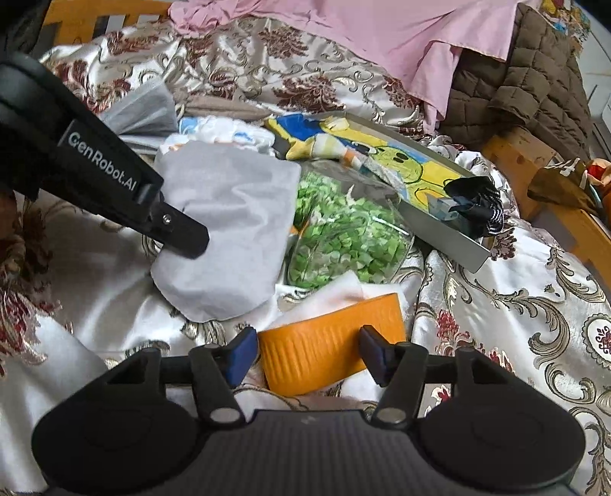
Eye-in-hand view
Along the camera's viewing axis, the cartoon-printed tray seen at 438,224 is 283 millimetres out.
Along the camera's viewing axis, the surface at 374,454 is 43 millimetres out.
Out of the surface at 151,248 and the surface at 184,251, closest to the camera is the surface at 184,251.
